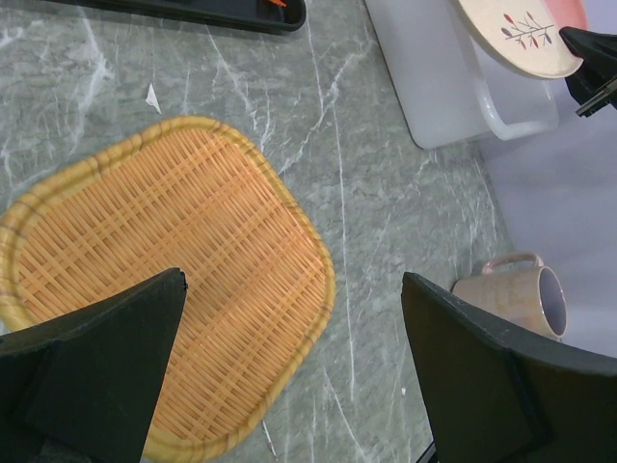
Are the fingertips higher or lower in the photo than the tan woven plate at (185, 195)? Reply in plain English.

The fingertips are lower in the photo.

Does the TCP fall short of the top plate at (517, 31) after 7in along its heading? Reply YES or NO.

YES

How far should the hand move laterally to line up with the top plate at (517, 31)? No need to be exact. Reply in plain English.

The sideways correction needed to align the end effector with the top plate at (517, 31) is 9in right.

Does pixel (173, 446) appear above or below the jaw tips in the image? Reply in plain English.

Pixel (173, 446) appears below the jaw tips in the image.

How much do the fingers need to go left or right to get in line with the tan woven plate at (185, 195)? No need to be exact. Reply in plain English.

In the left-right direction, the tan woven plate at (185, 195) is displaced from the claw by 3in left.

